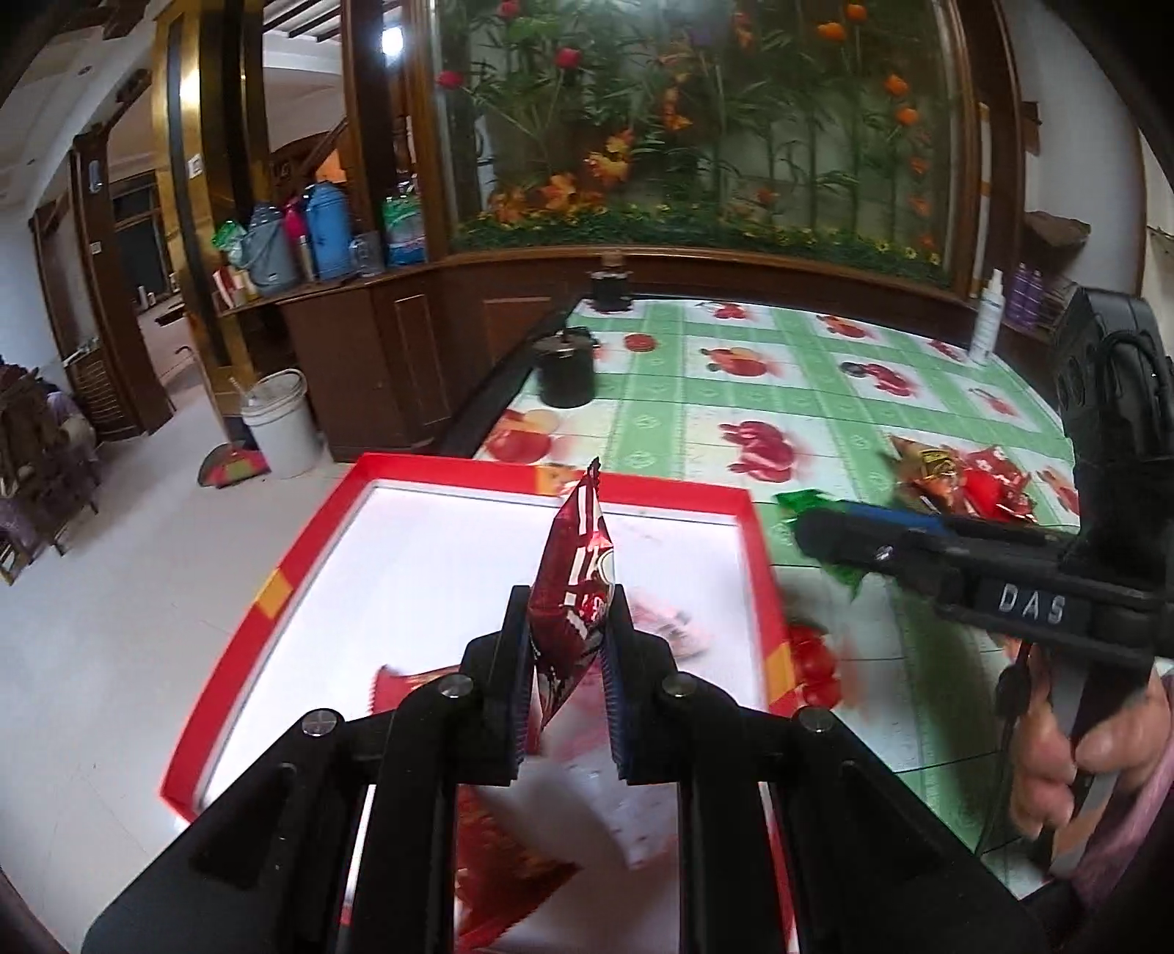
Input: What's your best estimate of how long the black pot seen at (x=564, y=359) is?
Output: Estimated 7.3 cm.
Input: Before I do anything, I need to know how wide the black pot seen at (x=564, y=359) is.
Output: The black pot seen at (x=564, y=359): about 5.1 cm.
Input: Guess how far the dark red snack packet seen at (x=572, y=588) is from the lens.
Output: Approximately 10.1 cm.
